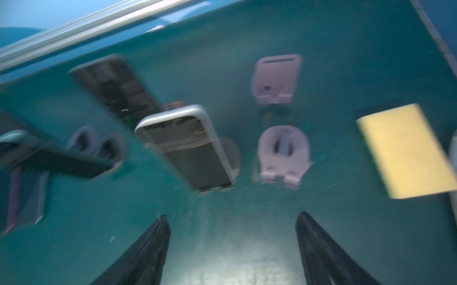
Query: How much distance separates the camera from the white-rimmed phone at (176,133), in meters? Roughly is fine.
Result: roughly 0.17 m
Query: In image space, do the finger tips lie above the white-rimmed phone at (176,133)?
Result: no
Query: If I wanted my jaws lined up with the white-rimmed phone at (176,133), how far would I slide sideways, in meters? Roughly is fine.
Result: left by 0.05 m
